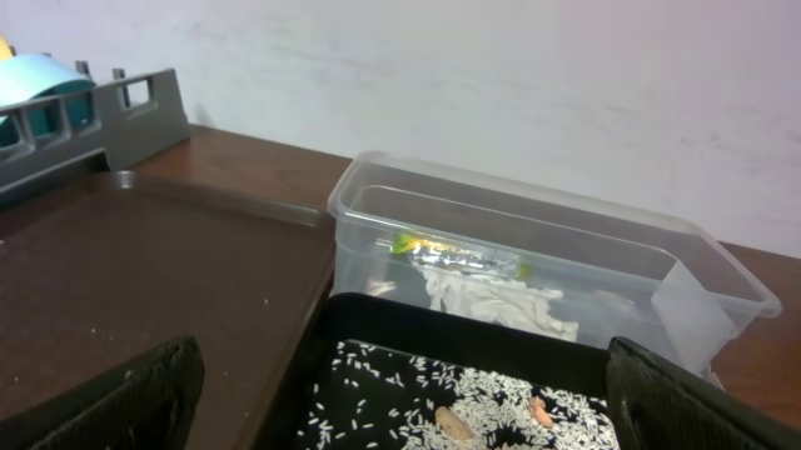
Please say if the large brown serving tray @ (148, 260) is on the left or right of the tool. Answer in a sentence.
The answer is left.

How far is the large brown serving tray @ (148, 260) in front of your fingers, counting only the gripper's forward direction? Tell me briefly.
23.5 cm.

